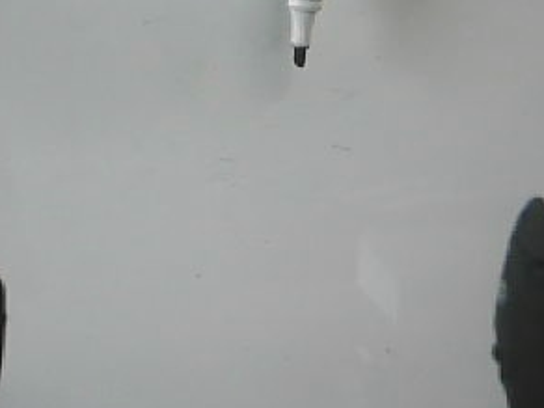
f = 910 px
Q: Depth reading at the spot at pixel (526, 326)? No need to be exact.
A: 0.11 metres.
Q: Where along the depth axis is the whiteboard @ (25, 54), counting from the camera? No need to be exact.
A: 0.35 metres.
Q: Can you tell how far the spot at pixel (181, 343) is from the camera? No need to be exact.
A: 0.42 metres.
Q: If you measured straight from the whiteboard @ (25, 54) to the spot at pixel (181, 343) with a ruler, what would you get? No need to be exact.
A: 0.15 metres.
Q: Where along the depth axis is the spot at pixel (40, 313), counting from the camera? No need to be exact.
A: 0.41 metres.
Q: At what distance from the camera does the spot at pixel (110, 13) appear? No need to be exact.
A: 0.35 metres.
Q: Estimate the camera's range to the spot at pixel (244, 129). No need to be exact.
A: 0.37 metres.
